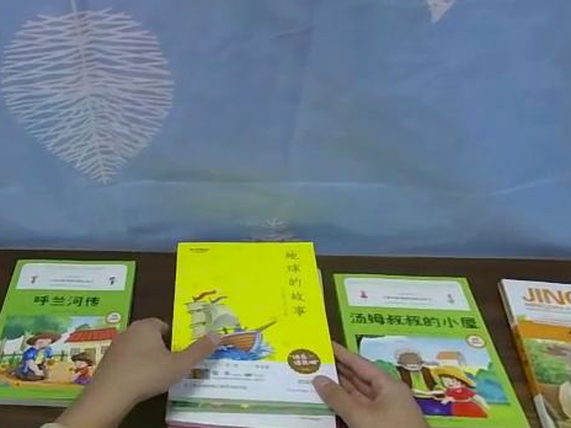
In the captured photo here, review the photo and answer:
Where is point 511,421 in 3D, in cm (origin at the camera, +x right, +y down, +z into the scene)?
(21.3, 22.4, 61.8)

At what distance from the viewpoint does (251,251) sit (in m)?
0.728

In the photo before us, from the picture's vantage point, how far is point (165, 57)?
1.792ft

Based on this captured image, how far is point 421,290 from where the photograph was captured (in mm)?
749

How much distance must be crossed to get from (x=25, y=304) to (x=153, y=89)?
1.045 ft

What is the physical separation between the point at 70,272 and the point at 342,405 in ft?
1.210

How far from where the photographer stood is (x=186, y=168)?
2.168ft

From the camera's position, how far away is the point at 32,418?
0.538m

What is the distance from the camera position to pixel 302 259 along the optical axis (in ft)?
2.369

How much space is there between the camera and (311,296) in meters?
0.676

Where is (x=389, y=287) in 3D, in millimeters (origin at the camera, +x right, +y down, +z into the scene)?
(121, 99, 747)

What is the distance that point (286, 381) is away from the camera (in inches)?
22.88

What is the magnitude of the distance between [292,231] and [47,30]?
38.8 centimetres

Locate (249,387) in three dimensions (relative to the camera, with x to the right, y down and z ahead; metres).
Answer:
(-0.034, 0.189, 0.573)

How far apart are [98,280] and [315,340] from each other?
0.892ft

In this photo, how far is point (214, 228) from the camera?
74.2 centimetres
